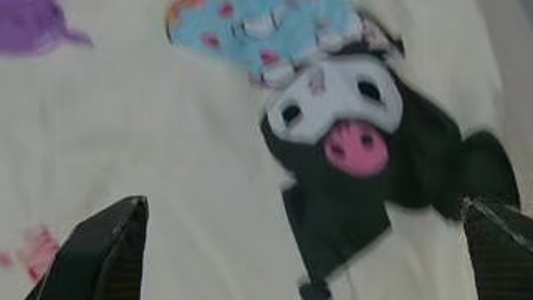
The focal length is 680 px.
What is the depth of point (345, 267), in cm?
37.1
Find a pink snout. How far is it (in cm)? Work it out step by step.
Position in the image: (356, 150)
Opposite edges: (323, 149), (386, 149)
Apparent span = 386 − 323 = 63 px
Physical span ≈ 4.1 cm
Distance from the camera = focal length × physical span / apparent span = 680 × 4.1 / 63 = 44.3 cm
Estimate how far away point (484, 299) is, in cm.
10.7
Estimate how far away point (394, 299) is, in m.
0.36
